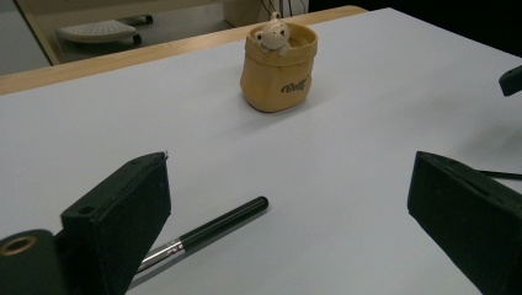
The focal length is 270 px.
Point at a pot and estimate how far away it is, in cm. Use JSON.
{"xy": [278, 74], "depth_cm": 27.8}
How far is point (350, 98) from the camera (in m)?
0.344
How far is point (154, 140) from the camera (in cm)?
27.4
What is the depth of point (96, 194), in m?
0.065
